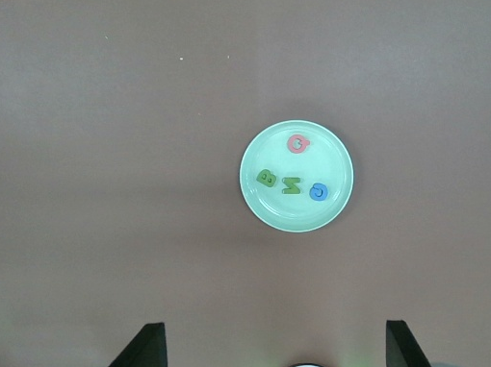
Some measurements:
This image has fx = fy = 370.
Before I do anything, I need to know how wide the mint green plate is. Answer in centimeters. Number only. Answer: 19.7
